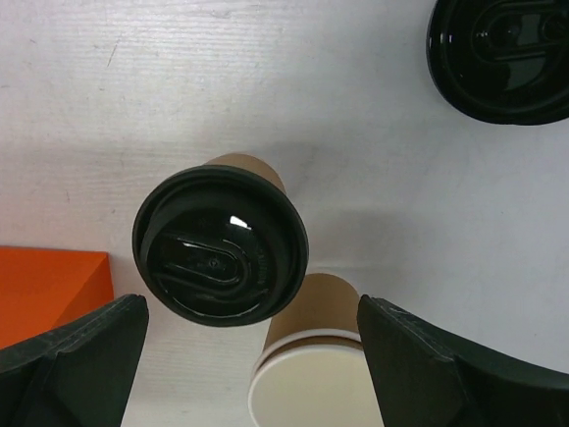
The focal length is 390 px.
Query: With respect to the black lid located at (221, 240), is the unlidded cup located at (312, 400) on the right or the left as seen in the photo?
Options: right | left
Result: right
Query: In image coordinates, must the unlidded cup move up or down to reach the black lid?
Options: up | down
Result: up
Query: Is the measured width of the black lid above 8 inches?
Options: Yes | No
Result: No
